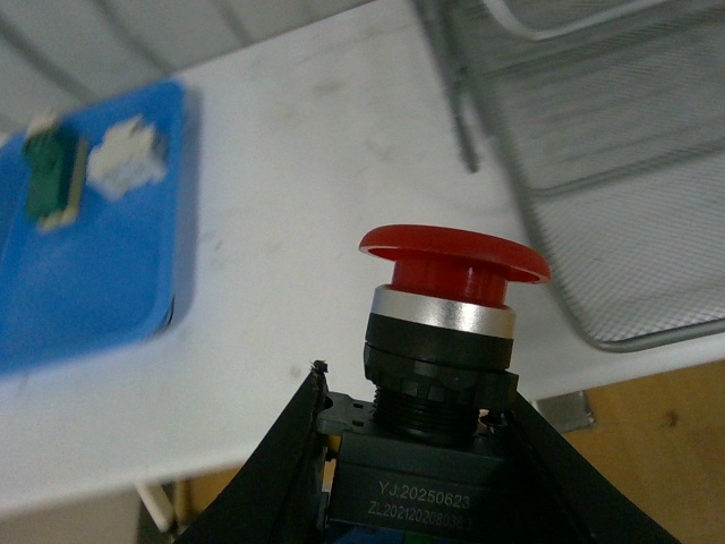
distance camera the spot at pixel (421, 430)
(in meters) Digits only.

0.077

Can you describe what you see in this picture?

A red-topped push button sits in front of a white table that has a blue tray with small green and white items on it and a grey mesh tray or basket.

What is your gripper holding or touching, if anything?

It appears to be holding a push button with a wide red top.

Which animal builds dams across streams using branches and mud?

The beaver

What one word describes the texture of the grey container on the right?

Mesh

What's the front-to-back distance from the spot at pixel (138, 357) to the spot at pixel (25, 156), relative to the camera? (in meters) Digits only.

0.128

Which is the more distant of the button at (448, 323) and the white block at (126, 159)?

white block

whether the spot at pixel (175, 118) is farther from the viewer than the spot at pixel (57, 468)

Yes.

